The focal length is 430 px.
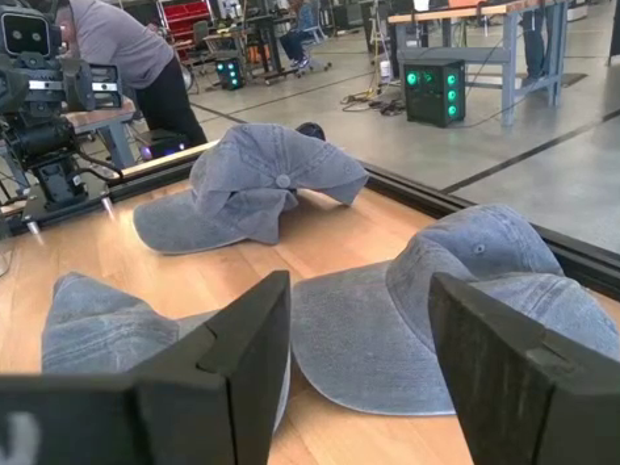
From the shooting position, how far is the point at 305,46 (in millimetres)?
5906

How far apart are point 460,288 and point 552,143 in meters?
3.235

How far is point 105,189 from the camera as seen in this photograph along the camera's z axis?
0.689 m

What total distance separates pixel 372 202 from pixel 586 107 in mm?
3703

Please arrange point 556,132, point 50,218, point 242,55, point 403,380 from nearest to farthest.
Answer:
point 403,380
point 50,218
point 556,132
point 242,55

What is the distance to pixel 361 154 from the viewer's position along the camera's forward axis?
10.963 feet

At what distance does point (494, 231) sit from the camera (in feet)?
1.047

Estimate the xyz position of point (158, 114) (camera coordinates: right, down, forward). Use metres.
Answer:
(-0.937, -0.727, 2.651)

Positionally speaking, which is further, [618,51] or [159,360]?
[618,51]

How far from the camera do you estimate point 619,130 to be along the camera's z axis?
2.820 metres

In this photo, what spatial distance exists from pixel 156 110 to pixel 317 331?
2.660 metres

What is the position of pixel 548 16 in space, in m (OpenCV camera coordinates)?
(1.901, -1.722, 3.308)

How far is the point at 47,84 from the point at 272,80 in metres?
5.927

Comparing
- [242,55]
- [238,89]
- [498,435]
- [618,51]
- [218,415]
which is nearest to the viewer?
[218,415]

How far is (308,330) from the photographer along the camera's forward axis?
11.26 inches

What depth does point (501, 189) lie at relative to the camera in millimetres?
2397

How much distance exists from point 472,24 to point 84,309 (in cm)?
396.2

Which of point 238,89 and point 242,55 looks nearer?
point 242,55

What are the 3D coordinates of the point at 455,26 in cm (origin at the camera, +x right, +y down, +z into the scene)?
(127.9, -181.0, 369.0)

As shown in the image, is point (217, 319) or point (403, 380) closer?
point (217, 319)

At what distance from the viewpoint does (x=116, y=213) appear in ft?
2.131

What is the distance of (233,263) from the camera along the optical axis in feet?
1.492

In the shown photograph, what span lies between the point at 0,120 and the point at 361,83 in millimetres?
5236
